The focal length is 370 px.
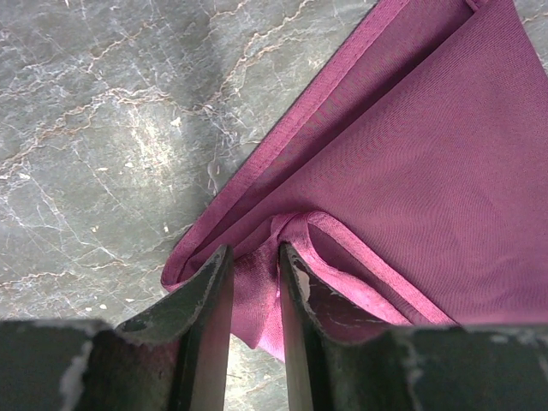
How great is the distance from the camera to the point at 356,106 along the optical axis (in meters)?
0.146

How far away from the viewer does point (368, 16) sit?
132mm

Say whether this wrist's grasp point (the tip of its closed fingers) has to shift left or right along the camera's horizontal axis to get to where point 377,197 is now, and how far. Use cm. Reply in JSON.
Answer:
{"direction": "right", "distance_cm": 5.3}

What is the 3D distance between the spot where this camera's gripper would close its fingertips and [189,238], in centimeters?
3.4

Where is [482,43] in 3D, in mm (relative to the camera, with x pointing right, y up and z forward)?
(77, 60, 139)

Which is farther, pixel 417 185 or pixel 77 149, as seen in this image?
pixel 417 185

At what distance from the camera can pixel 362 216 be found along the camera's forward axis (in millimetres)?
168

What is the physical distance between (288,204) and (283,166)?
0.017 meters

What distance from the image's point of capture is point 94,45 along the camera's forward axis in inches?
4.86

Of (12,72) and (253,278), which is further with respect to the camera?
(253,278)

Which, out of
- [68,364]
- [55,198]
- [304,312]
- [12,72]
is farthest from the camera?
[55,198]

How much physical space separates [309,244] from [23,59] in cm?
12.5

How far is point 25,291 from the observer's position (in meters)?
0.167

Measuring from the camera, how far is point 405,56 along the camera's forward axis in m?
0.140

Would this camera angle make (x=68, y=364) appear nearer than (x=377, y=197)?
Yes

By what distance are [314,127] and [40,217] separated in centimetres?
11.9

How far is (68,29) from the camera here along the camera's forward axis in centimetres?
12.0

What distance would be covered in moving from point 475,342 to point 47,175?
155 mm

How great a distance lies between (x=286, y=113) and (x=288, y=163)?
0.068ft

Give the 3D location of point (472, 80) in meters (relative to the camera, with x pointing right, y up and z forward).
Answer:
(0.077, 0.049, 0.146)

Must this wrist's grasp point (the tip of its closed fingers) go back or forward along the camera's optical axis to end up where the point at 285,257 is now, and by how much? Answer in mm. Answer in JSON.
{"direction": "back", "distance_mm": 22}

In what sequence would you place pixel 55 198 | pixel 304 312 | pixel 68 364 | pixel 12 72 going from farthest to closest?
pixel 55 198, pixel 12 72, pixel 304 312, pixel 68 364

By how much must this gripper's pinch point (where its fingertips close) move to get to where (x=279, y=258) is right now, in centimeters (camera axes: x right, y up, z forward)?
(1.0, -0.2, 0.3)

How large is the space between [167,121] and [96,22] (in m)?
0.039

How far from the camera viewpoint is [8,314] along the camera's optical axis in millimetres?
172

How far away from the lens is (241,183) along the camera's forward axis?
0.155 metres

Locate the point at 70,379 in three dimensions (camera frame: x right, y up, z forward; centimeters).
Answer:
(-1.7, -1.5, 3.0)
